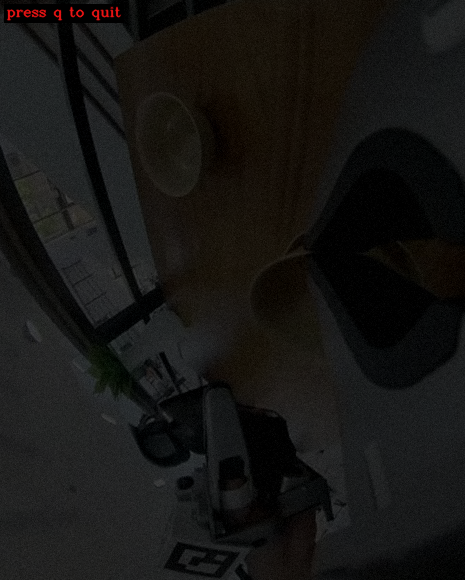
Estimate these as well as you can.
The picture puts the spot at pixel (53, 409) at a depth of 389.2 cm.
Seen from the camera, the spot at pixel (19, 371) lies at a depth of 361.3 cm.
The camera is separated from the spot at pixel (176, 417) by 99.6 cm.
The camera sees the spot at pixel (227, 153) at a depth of 20.8 cm.
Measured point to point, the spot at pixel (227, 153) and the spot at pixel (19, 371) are 650.5 cm apart.
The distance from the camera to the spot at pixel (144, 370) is 549.4 cm.
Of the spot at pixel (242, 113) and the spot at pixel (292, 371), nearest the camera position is the spot at pixel (242, 113).
